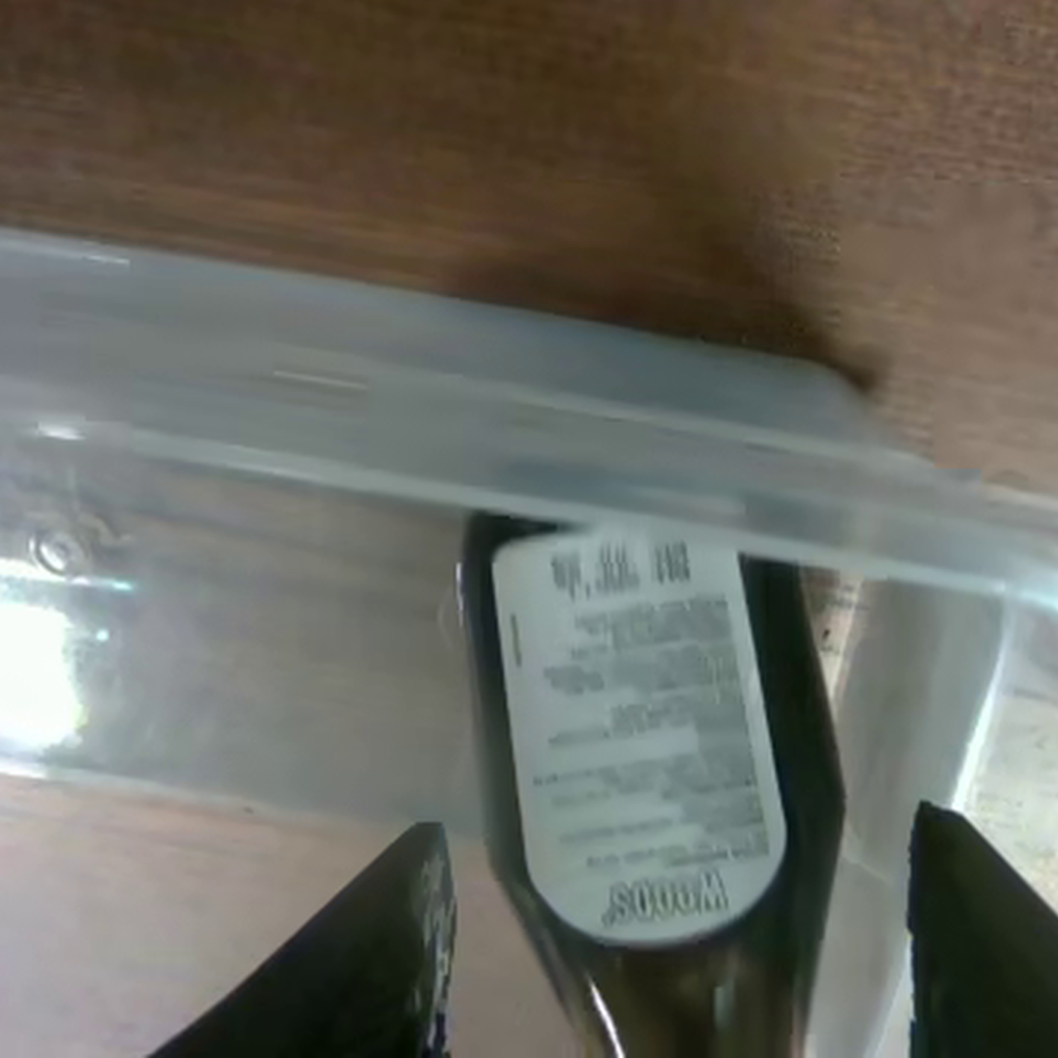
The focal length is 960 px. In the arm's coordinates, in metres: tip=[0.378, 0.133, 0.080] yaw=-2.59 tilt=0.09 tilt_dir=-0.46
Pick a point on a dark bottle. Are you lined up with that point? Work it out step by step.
Dark bottle: at (661, 773)
Where the gripper would land: (655, 691)
Gap right in the image ≈ 0.001 m
Gap up in the image ≈ -0.010 m
Image right, in the arm's axes = (cos(yaw), sin(yaw)) = (cos(-2.59), sin(-2.59)) = (-0.852, -0.524)
Image up, in the arm's axes = (-sin(yaw), cos(yaw)) = (0.524, -0.852)
Move = gap right * image right + gap up * image up = 0.001 * (-0.852, -0.524) + (-0.010) * (0.524, -0.852) = (-0.006, 0.008) m
Target = tip + move = (0.378, 0.133) + (-0.006, 0.008) = (0.372, 0.141) m
Length of the move = sqrt((-0.006)^2 + 0.008^2) = 0.010 m
Lined up (within 0.02 m)? 0.010 < 0.02, so yes
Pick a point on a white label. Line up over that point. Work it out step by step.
White label: at (655, 832)
Where the gripper would land: (655, 691)
Gap right in the image ≈ 0.001 m
Gap up in the image ≈ -0.016 m
Image right, in the arm's axes = (cos(yaw), sin(yaw)) = (cos(-2.59), sin(-2.59)) = (-0.852, -0.524)
Image up, in the arm's axes = (-sin(yaw), cos(yaw)) = (0.524, -0.852)
Move = gap right * image right + gap up * image up = 0.001 * (-0.852, -0.524) + (-0.016) * (0.524, -0.852) = (-0.009, 0.013) m
Target = tip + move = (0.378, 0.133) + (-0.009, 0.013) = (0.369, 0.146) m
Length of the move = sqrt((-0.009)^2 + 0.013^2) = 0.016 m
Lined up before the move (within 0.02 m)? 0.016 < 0.02, so yes
